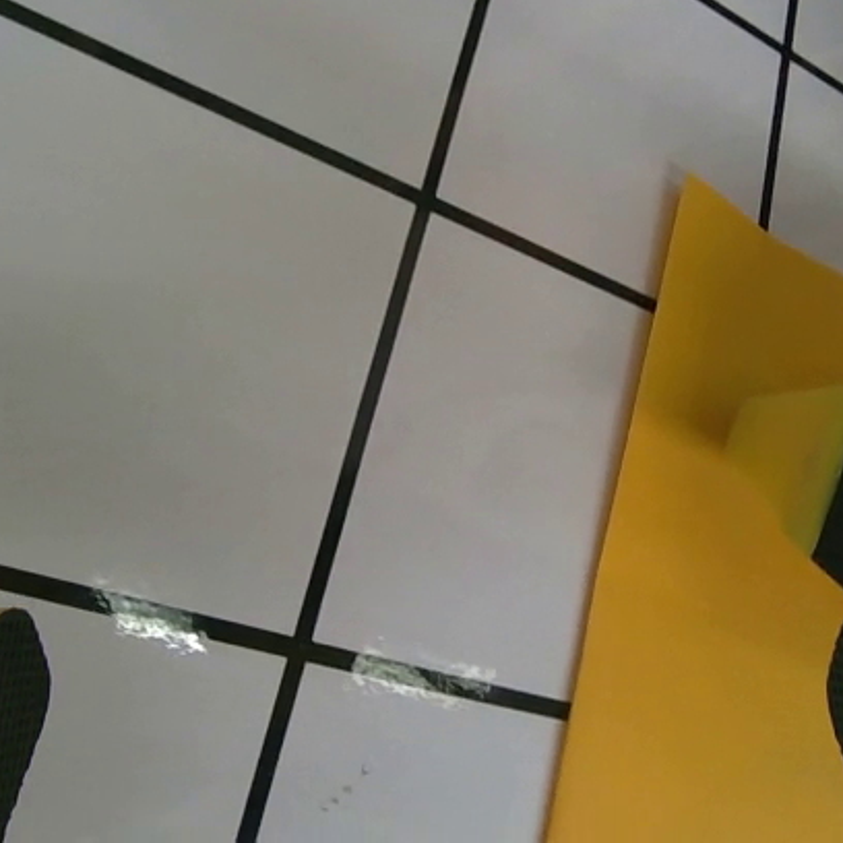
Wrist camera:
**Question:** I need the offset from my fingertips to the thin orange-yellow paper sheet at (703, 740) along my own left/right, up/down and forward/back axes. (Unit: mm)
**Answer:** right: 64 mm / down: 97 mm / forward: 64 mm

